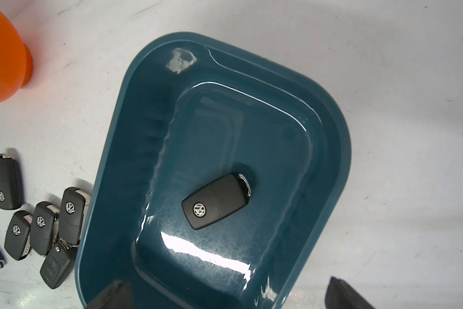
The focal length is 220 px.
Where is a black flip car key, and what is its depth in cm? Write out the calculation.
Location: (6, 170)
Opposite edges: (5, 154), (9, 209)
Span in the image = sqrt((9 - 5)^2 + (209 - 154)^2) = 55 px
True span: about 6.8 cm
Depth = focal length * true span / span in the image = 220 * 6.8 / 55 = 27.2 cm
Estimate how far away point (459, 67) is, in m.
0.163
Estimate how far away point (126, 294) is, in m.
0.093
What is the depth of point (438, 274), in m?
0.182
